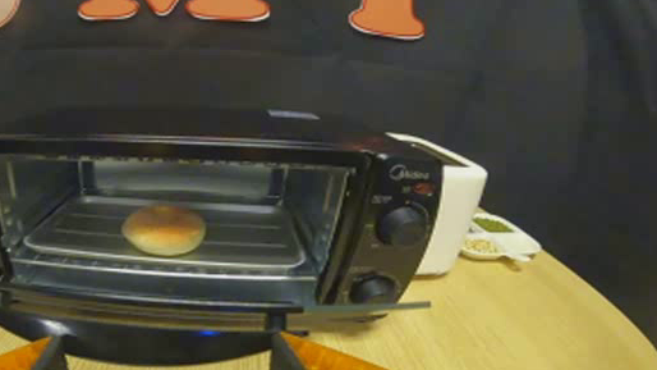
How far does the white appliance located at x=453, y=204 lie from the point of view of this shot? Reply in plain English.
Answer:
The depth is 428 millimetres.
Give the 3D distance separating the black toaster oven located at x=156, y=129 and the small white plate located at x=500, y=238. Reply in plain English.
Answer:
The distance is about 532 millimetres.
Give me the depth of pixel x=451, y=114. Reply in plain English.
Answer:
It's 900 millimetres away.
Need depth of the black toaster oven located at x=156, y=129 from the camera. Reply in plain English.
Answer:
Maybe 277 millimetres.
which one closer to camera, the small white plate located at x=500, y=238 or pixel x=207, y=159? Reply in plain English.
Answer:
Looks like pixel x=207, y=159.
Pixel x=170, y=56 or pixel x=519, y=241: which one is nearer the camera? Reply in plain English.
Answer:
Pixel x=519, y=241 is closest.
Which one's further back, pixel x=384, y=122 or pixel x=306, y=181? Reply in plain English.
Answer:
Pixel x=384, y=122 is further.
What's the camera depth reading for pixel x=226, y=100? Reply in plain English.
Answer:
Estimated at 785 millimetres.
